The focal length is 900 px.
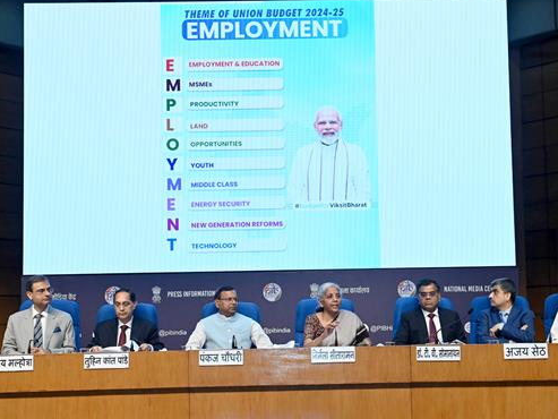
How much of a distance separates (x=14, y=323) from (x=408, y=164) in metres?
3.66

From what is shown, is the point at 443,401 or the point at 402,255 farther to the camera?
the point at 402,255

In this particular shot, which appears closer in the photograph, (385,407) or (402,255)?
(385,407)

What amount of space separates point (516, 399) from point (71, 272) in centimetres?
422

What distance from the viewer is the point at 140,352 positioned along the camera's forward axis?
5013 millimetres

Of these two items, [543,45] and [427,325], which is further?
[543,45]

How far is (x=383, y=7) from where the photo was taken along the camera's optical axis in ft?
26.3

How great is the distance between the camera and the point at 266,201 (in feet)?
25.5

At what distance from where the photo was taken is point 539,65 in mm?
9206

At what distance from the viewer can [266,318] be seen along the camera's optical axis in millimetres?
7758

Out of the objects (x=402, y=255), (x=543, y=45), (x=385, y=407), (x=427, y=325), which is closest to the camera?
(x=385, y=407)

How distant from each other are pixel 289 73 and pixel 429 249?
1980 millimetres

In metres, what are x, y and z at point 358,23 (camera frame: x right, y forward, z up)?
(0.71, 7.99, 1.66)

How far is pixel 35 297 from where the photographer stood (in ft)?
19.0

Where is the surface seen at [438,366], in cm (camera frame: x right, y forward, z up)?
(89, 498, -88)

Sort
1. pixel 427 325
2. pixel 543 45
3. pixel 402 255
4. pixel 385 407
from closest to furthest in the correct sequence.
1. pixel 385 407
2. pixel 427 325
3. pixel 402 255
4. pixel 543 45

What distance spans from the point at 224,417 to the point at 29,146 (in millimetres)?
3855

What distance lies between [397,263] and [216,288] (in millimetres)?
1579

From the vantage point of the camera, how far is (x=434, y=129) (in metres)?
7.88

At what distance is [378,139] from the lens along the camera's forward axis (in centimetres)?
789

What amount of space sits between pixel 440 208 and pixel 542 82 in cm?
230

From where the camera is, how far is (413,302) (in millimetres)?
6144

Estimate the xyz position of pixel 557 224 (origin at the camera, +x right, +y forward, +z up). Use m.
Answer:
(2.79, 8.92, -0.15)
